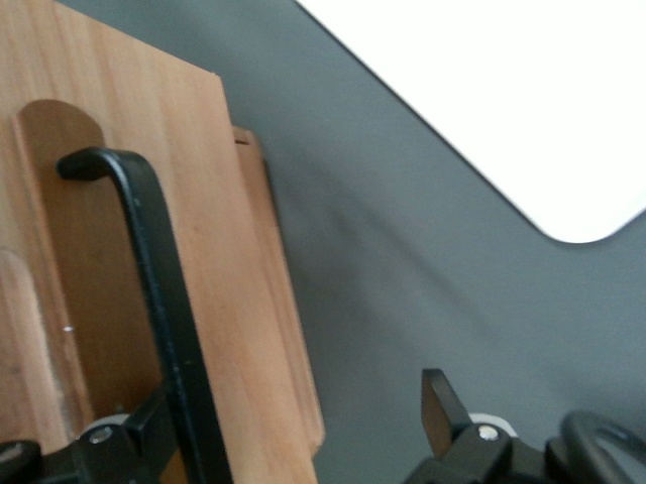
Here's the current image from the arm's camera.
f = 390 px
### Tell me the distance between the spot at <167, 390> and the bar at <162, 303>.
0.025 m

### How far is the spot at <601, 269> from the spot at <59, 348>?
0.356 m

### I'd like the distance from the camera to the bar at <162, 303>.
0.110 m

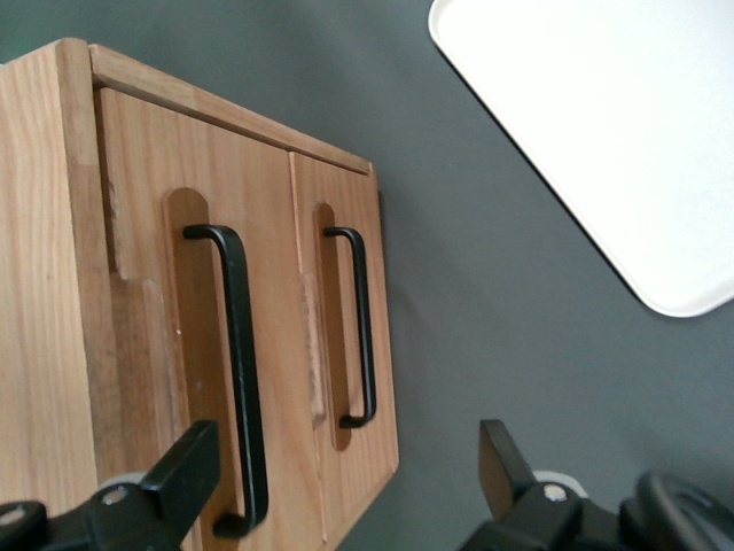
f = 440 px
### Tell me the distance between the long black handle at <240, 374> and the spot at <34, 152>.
0.137 m

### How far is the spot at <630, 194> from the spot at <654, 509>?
0.369 m

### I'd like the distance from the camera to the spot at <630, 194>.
0.390 m

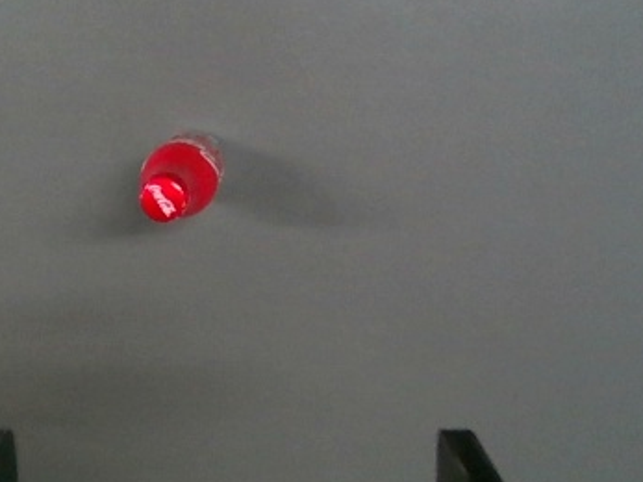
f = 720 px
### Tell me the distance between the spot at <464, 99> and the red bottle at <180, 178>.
0.285 m

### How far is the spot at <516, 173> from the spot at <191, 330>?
0.311 m

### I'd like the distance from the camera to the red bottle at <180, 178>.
0.423 m

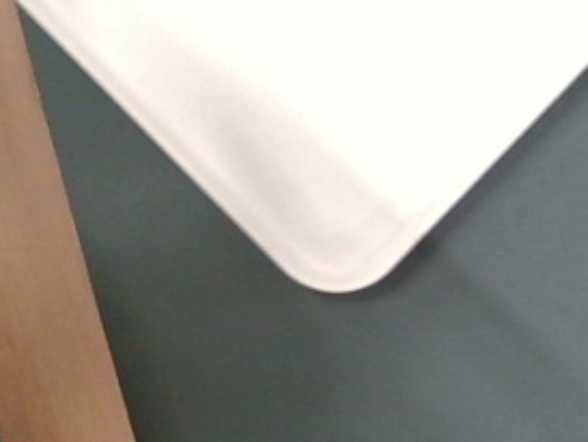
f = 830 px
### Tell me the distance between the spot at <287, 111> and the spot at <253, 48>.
0.033 m

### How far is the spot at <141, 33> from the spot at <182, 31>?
0.021 m

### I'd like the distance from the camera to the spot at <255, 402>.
0.397 m

